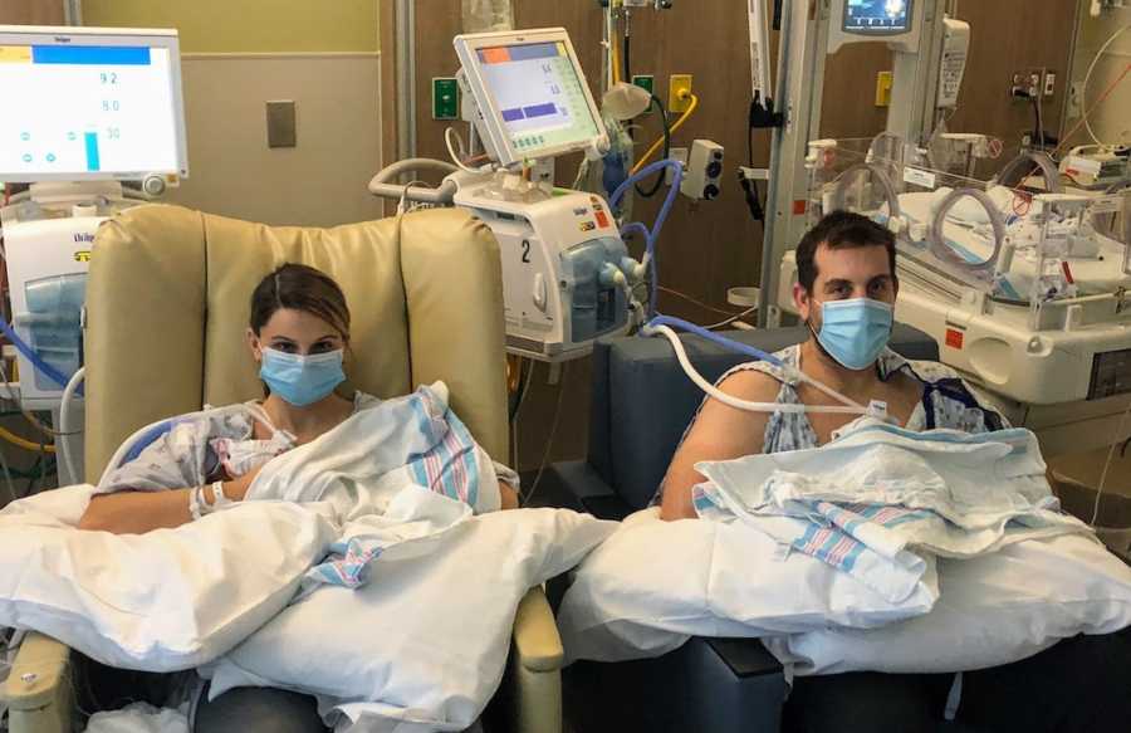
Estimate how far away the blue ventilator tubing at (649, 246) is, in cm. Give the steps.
Edges: (674, 159), (644, 314)
True span ≈ 38.2 cm
Span in pixels = √((674 − 644)² + (314 − 159)²) = 158 px
Focal length ≈ 1110 px
Depth = focal length × true span ÷ span in pixels = 1110 × 38.2 ÷ 158 = 268.4 cm
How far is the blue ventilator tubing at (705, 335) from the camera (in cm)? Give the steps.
Edges: (646, 322), (780, 361)
True span ≈ 26.1 cm
Span in pixels = √((780 − 646)² + (361 − 322)²) = 140 px
Depth = focal length × true span ÷ span in pixels = 1110 × 26.1 ÷ 140 = 206.9 cm
